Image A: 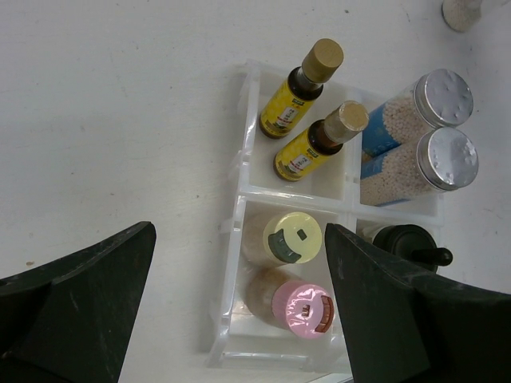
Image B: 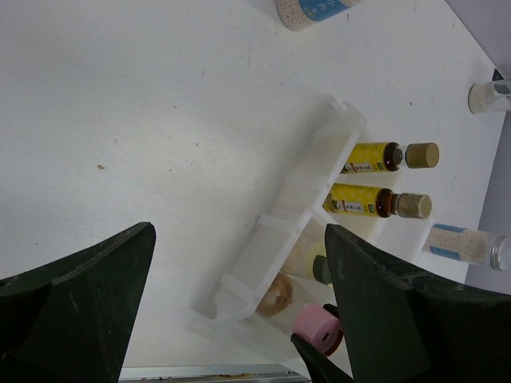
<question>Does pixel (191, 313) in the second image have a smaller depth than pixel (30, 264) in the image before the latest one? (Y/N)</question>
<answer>N.</answer>
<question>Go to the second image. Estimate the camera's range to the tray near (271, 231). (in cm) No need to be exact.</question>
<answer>39 centimeters.</answer>
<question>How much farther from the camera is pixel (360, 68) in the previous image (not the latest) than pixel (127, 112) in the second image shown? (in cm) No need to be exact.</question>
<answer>14 centimeters.</answer>
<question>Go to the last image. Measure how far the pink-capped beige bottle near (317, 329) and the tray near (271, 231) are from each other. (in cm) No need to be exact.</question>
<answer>12 centimeters.</answer>
